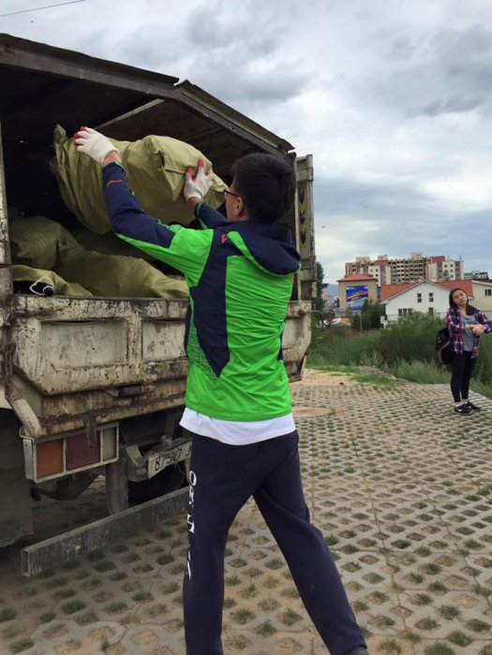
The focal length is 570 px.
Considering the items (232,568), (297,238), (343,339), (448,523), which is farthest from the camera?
(343,339)

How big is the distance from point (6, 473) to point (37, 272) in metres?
0.95

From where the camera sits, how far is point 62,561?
2.52 meters

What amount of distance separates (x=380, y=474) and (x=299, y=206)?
7.82 feet

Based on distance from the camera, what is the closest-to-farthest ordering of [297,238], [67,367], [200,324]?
[200,324]
[67,367]
[297,238]

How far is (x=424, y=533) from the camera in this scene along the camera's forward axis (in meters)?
3.55

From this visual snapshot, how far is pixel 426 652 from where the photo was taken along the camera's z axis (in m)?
2.30

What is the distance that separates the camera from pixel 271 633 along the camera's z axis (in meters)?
2.45

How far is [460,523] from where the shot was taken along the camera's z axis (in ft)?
12.2

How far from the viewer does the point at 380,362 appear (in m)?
15.2

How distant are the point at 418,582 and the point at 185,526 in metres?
1.55

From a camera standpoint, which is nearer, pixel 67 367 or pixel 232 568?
pixel 67 367

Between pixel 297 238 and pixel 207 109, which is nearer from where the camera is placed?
pixel 207 109

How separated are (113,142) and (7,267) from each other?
1.01 metres

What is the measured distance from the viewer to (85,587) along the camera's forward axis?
293 centimetres

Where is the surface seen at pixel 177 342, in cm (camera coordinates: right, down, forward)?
(-36, 8, 297)

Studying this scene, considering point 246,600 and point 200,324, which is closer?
point 200,324

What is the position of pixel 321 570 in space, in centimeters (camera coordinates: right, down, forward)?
(26, 85, 198)

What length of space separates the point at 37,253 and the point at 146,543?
185 centimetres

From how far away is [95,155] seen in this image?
2113 mm

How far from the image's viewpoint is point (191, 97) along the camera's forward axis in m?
3.30

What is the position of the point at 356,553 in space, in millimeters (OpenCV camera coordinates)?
(638, 1306, 3270)

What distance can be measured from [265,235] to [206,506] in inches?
36.7
